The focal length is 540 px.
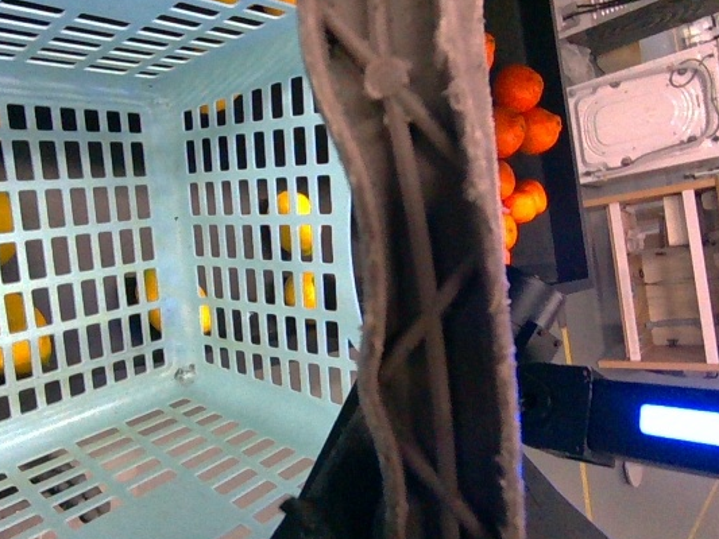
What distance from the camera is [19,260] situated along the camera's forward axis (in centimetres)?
28.8

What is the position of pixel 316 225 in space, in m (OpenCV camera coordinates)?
(-0.024, -0.024, 0.296)

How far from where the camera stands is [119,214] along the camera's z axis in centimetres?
32.8

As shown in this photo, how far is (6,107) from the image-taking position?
277mm

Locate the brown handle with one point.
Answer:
(410, 270)

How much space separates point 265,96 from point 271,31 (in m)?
0.038

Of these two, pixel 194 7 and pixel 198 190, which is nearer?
pixel 194 7

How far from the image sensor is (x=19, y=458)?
291 mm

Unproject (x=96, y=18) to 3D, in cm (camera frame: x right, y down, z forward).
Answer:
(-11.9, -11.4, 23.8)

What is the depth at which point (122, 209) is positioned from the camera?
328 mm

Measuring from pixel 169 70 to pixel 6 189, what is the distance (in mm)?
111

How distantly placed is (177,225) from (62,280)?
2.99 inches

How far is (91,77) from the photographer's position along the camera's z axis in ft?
0.985

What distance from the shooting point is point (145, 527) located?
242 mm

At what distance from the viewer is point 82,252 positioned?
0.313 m

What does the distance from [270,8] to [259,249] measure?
135mm
